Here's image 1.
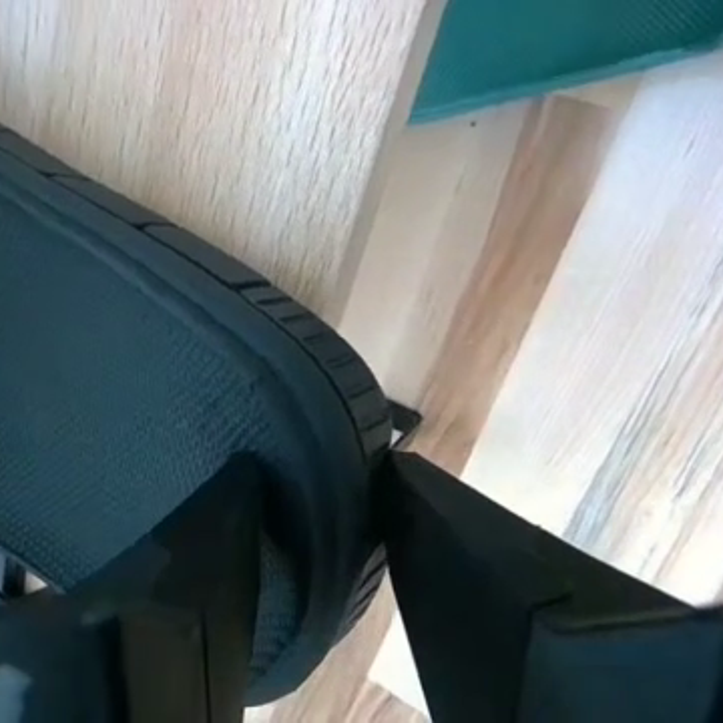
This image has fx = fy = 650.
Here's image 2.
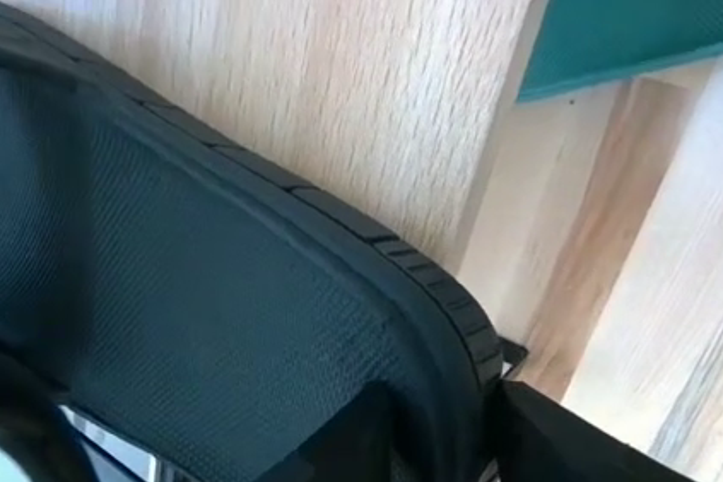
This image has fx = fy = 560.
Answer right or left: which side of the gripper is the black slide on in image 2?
Left
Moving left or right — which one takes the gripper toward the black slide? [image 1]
Left
